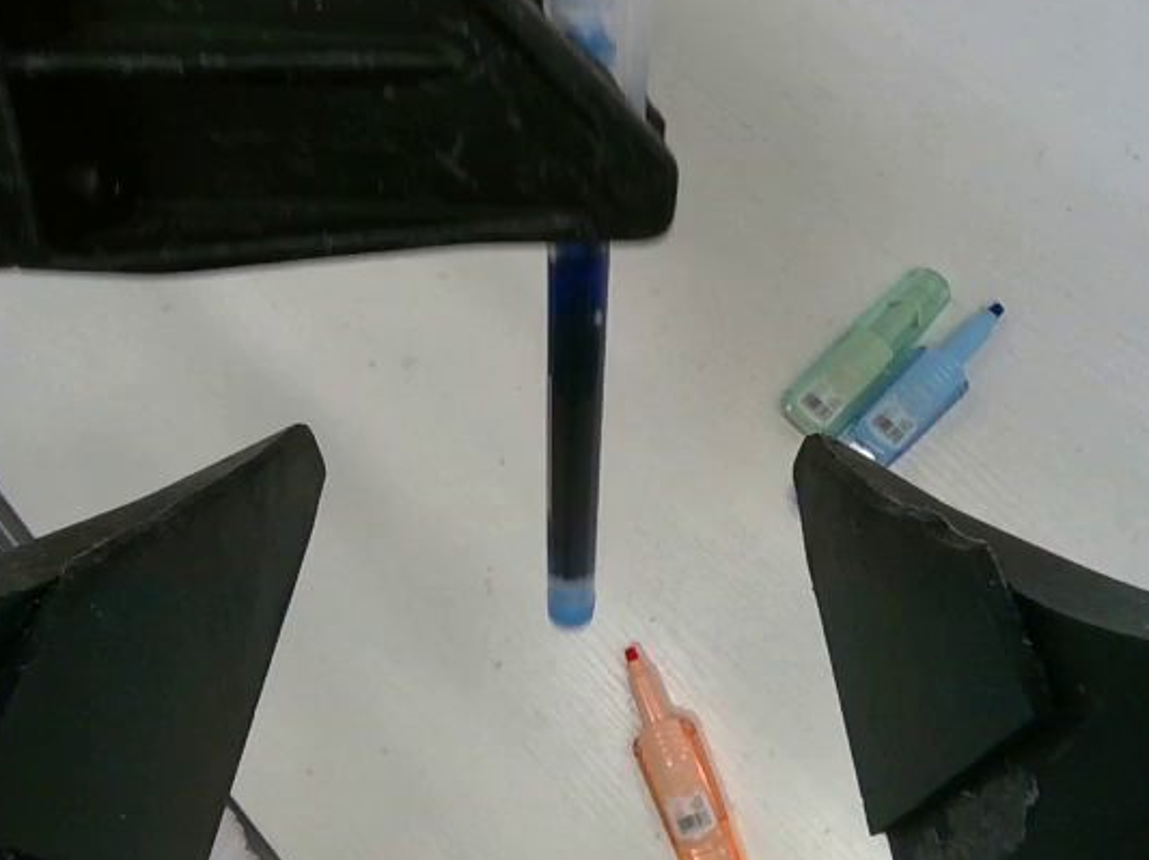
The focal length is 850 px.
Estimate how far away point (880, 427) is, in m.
0.341
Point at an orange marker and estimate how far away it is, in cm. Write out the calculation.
Position in the image: (669, 748)
Edge pixels: (642, 773), (703, 750)
Size in the image = sqrt((703 - 642)**2 + (773 - 750)**2) = 65 px
Actual size ~ 2.6 cm
Distance from the camera = focal length * actual size / size in the image = 850 * 2.6 / 65 = 34.0 cm
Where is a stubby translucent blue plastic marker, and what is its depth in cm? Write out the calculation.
Position in the image: (932, 382)
Edge pixels: (912, 363), (956, 401)
Size in the image = sqrt((956 - 912)**2 + (401 - 363)**2) = 58 px
Actual size ~ 2.3 cm
Distance from the camera = focal length * actual size / size in the image = 850 * 2.3 / 58 = 33.7 cm
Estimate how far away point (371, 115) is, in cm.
10.8
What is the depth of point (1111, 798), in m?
0.063
